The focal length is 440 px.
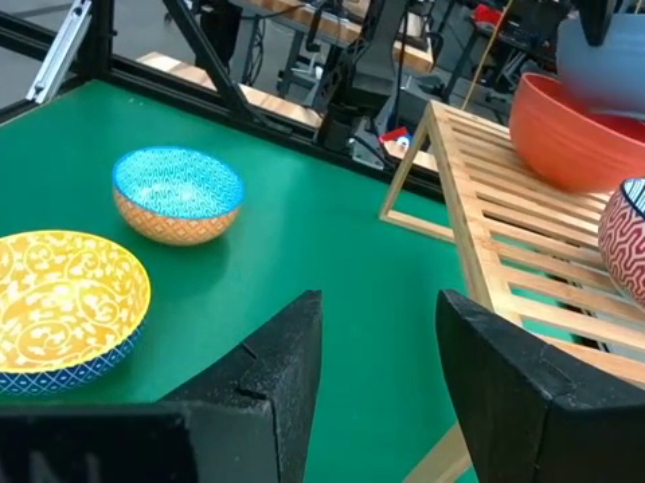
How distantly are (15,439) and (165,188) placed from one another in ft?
1.52

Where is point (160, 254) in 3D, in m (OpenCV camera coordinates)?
(-0.154, 0.012, 0.428)

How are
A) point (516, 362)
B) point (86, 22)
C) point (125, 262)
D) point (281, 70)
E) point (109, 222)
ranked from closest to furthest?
point (516, 362)
point (125, 262)
point (109, 222)
point (86, 22)
point (281, 70)

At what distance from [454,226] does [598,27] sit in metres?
0.20

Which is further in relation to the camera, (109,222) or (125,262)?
(109,222)

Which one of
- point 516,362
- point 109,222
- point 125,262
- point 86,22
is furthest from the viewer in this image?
point 86,22

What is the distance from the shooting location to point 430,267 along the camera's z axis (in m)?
0.55

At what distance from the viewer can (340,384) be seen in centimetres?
37.1

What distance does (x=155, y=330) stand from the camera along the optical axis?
1.181ft

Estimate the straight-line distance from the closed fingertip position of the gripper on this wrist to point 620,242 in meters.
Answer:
0.22

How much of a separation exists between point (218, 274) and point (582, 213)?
1.115 ft

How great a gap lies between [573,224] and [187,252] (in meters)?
0.35

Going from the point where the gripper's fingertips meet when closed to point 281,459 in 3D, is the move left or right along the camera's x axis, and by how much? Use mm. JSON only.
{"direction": "left", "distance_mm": 23}

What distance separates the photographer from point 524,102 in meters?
0.39

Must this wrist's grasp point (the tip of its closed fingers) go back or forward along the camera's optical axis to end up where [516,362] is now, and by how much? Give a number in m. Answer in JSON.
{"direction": "back", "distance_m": 0.040}

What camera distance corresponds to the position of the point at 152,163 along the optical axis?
456mm

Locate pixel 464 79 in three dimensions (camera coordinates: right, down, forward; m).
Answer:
(1.347, -1.538, 4.089)

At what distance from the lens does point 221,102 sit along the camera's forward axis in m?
0.69

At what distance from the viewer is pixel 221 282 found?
16.66 inches

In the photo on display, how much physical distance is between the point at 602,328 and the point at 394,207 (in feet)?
1.33

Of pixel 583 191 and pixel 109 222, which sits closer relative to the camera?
pixel 583 191

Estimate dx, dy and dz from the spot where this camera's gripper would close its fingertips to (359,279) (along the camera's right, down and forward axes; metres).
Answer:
(0.024, 0.024, 0.378)

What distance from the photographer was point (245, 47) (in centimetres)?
172.6

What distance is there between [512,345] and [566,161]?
1.185 feet

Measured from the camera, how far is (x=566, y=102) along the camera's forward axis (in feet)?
1.35

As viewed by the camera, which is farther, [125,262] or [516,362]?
[125,262]

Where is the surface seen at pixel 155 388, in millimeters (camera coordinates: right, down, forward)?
(-120, 106, 323)
